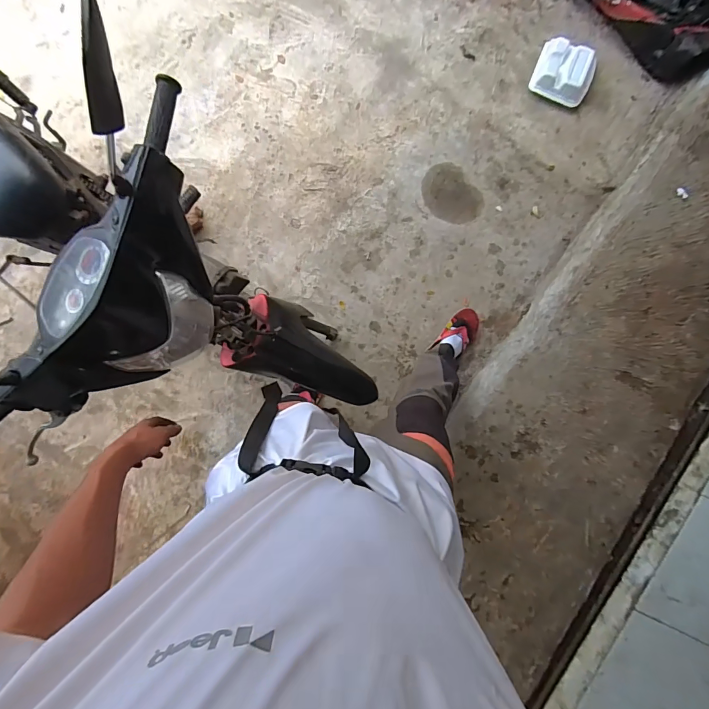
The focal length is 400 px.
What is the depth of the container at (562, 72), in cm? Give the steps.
Edges: (581, 45), (557, 104)
True span ≈ 20.5 cm
Span in pixels = √((581 − 557)² + (104 − 45)²) = 64 px
Depth = focal length × true span / span in pixels = 400 × 20.5 / 64 = 128.1 cm
